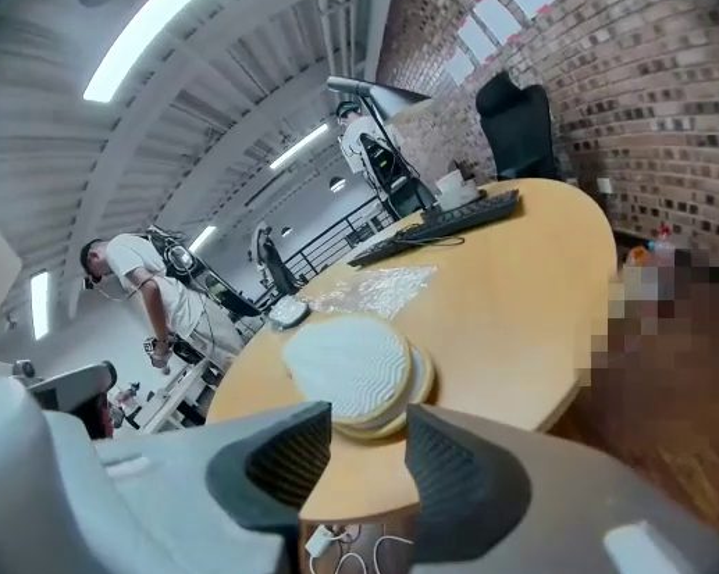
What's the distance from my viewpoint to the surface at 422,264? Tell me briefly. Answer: The camera is 35.8 centimeters from the surface at 422,264.
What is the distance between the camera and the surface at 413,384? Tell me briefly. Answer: 13.9 centimeters.
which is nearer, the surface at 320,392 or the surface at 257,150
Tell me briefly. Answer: The closer one is the surface at 320,392.
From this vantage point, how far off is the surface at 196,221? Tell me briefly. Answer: Roughly 365.0 centimeters.
